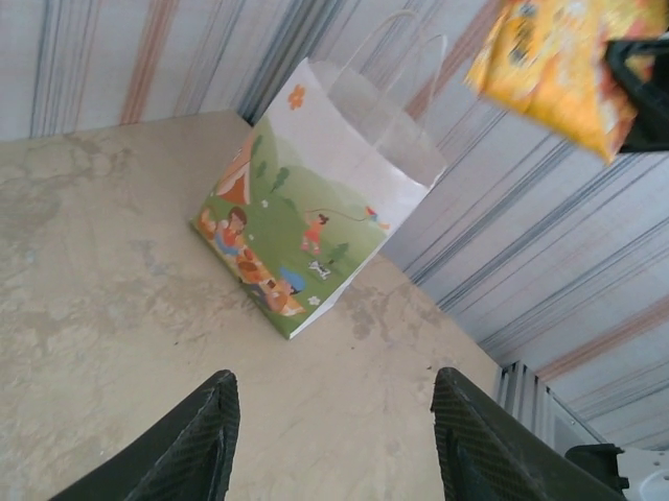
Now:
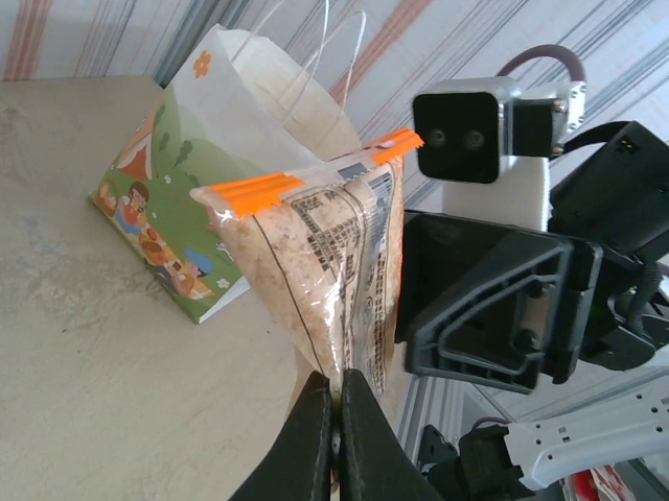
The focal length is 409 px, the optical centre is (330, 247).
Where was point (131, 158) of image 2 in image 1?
[230, 185]
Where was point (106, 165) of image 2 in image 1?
[202, 193]
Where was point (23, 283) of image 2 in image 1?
[142, 300]
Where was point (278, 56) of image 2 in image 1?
[359, 84]
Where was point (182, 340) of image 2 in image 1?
[275, 355]
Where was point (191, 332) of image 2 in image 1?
[283, 347]
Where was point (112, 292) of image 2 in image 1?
[213, 309]
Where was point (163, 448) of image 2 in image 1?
[264, 456]
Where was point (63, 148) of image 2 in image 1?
[167, 180]
